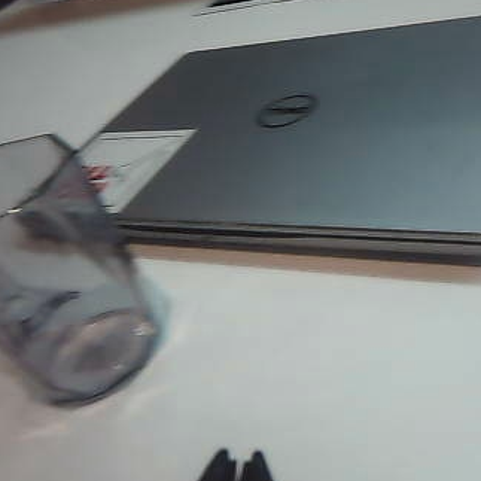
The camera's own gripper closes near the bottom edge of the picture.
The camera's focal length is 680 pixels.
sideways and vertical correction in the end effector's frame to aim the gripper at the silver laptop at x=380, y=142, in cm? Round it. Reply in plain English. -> The alignment correction needed for the silver laptop at x=380, y=142 in the end effector's frame is 4cm to the right and 8cm down.
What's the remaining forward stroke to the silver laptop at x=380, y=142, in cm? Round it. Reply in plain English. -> The approach depth from the fingertips to the silver laptop at x=380, y=142 is about 28cm.
